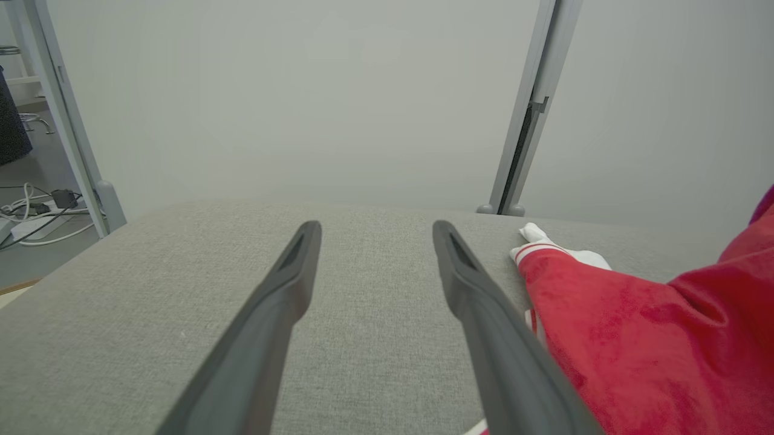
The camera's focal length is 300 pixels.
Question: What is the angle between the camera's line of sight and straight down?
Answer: about 61°

